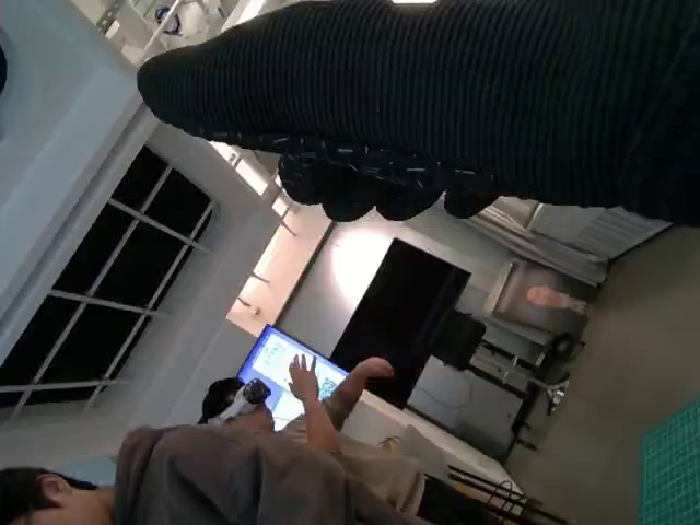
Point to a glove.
(458, 98)
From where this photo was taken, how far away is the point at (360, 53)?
Estimated at 2.8 inches.
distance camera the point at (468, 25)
Approximately 2.6 inches.
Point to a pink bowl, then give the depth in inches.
I can't tell, because I don't see any pink bowl.
